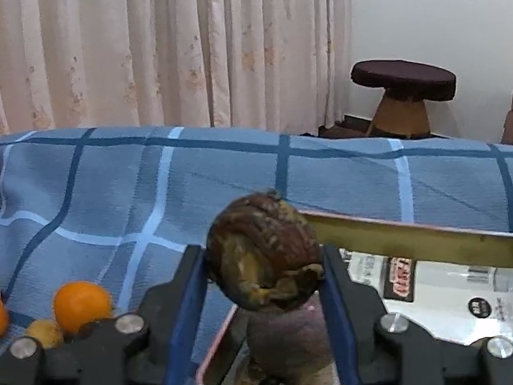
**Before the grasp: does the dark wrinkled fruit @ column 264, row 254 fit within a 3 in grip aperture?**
yep

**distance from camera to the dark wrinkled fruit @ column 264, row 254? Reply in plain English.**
It's about 4.0 in away.

